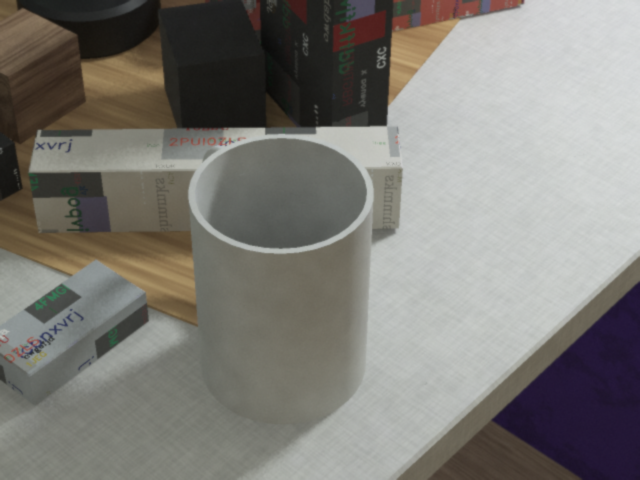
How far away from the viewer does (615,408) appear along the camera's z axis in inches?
61.19

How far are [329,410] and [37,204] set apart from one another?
0.204m

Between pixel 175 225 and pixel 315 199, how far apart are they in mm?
120

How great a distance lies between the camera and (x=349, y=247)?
1.961 ft

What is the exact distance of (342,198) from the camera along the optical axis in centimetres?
65.0

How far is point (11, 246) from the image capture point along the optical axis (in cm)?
74.6

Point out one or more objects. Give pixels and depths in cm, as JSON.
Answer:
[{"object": "mug", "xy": [288, 298], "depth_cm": 60.0}, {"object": "box", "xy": [68, 330], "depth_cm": 67.1}]

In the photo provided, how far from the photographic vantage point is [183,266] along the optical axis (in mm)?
736

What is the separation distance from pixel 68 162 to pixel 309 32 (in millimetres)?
153

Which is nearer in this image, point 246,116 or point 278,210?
point 278,210

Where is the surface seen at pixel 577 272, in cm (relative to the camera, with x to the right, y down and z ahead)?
(13.9, 1.8, 73.8)

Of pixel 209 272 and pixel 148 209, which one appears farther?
pixel 148 209

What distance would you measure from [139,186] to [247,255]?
16.6 cm

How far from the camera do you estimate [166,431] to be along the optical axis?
0.653 meters

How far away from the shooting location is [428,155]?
81.2 centimetres

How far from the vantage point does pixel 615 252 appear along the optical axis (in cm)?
75.0

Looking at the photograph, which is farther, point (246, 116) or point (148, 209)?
point (246, 116)

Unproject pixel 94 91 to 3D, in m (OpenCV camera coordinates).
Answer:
(-0.141, -0.093, 0.854)
